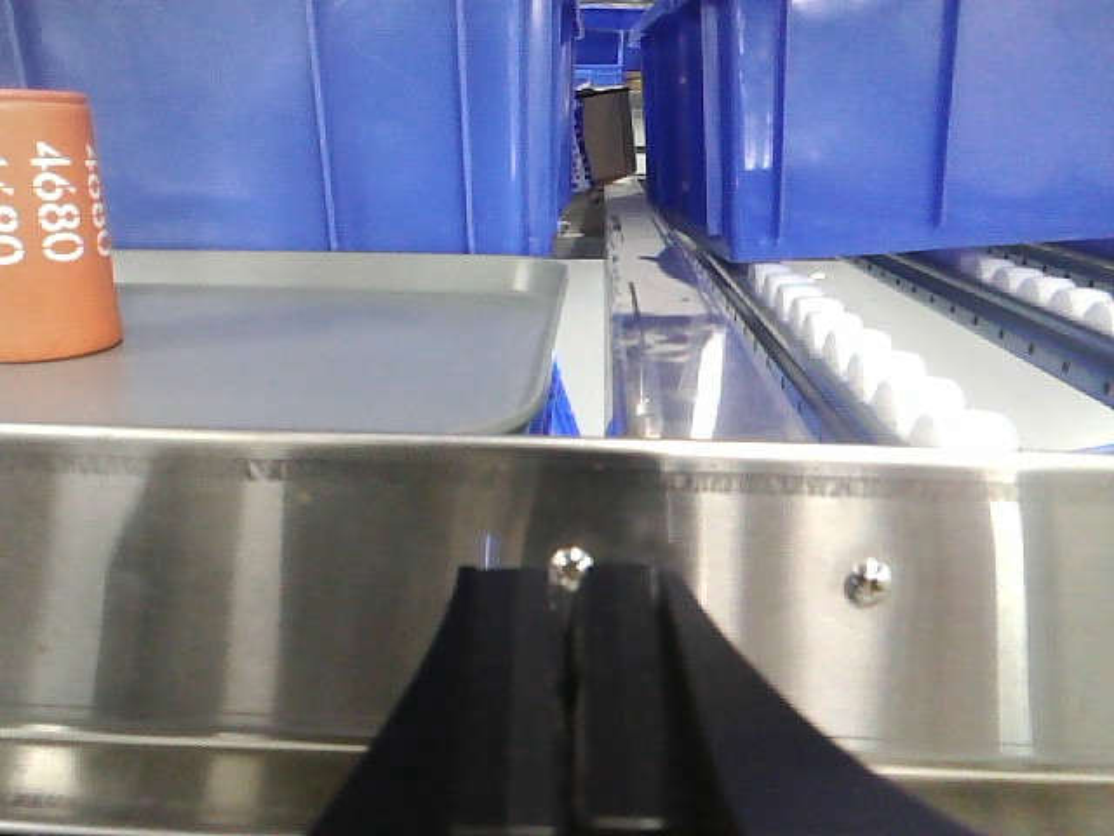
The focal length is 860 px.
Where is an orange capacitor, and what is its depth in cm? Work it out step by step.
Location: (53, 227)
Edges: (60, 91), (60, 359)
Size in pixels = 359 - 91 = 268 px
Real size ≈ 8.3 cm
Depth = focal length * real size / size in pixels = 860 * 8.3 / 268 = 26.6 cm
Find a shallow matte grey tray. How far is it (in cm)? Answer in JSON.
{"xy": [348, 349], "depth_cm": 31.1}
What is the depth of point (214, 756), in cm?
17.8
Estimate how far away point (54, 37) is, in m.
0.394
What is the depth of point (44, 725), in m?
0.175
